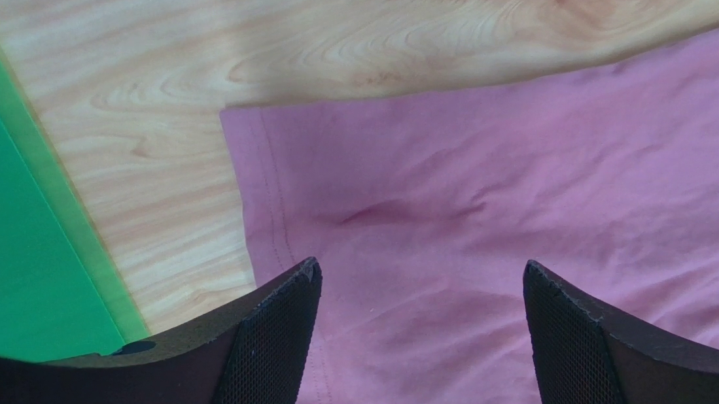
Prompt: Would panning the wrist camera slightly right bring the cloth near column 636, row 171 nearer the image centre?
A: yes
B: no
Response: A

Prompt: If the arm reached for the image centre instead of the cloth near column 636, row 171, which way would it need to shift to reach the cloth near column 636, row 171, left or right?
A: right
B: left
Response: A

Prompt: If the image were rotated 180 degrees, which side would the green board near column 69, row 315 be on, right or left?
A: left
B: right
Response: B

